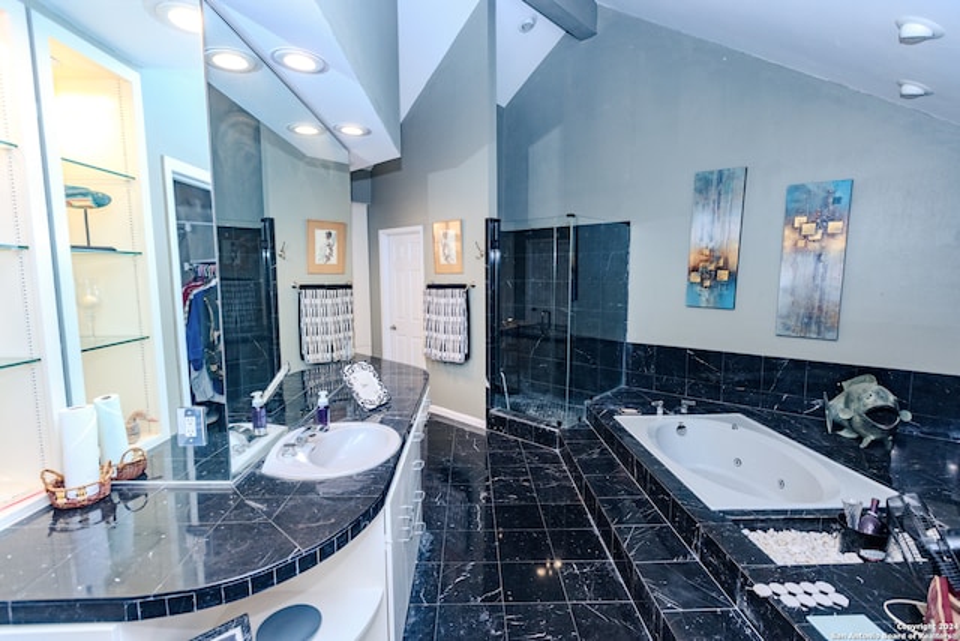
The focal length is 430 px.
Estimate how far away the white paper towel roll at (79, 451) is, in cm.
132.6
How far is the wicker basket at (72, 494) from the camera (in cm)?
132.2
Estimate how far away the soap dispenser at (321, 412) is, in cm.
202.5
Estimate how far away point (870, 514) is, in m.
2.012
